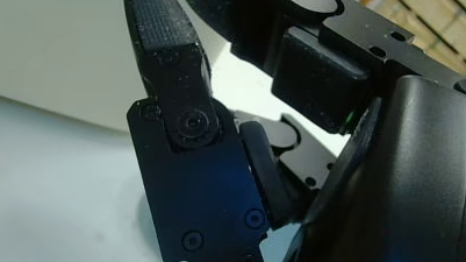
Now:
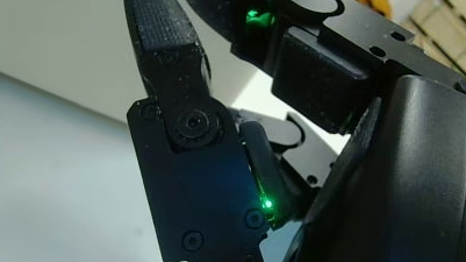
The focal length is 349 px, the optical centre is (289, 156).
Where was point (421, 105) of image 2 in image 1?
on the gripper
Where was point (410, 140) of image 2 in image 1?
on the gripper
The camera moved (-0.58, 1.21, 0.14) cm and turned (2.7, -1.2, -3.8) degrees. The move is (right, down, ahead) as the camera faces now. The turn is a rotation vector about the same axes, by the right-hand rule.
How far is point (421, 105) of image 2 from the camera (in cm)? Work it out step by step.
Same point in image 1: it moves with the camera, so can't triangulate
Estimated depth ≈ 7.0 cm
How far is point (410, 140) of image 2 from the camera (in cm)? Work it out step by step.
Same point in image 1: it moves with the camera, so can't triangulate
Estimated depth ≈ 6.3 cm
